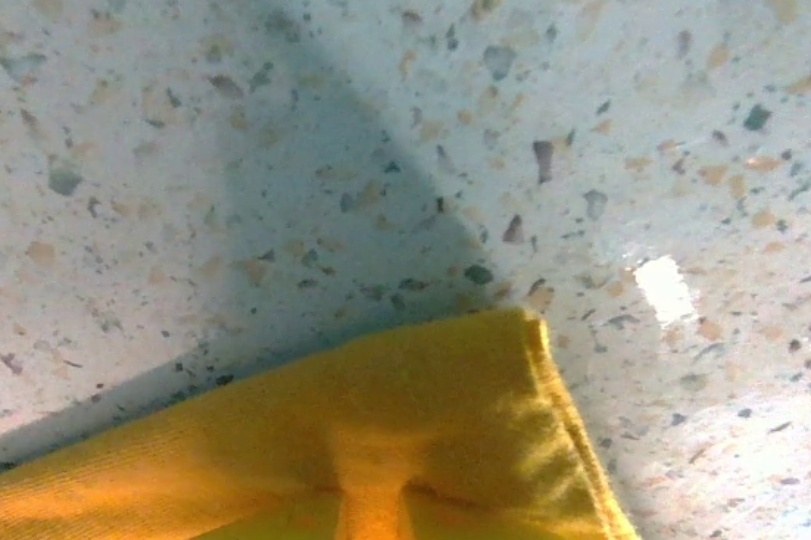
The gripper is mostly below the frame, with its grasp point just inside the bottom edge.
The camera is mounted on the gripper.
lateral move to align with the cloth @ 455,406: Right: 0.4in
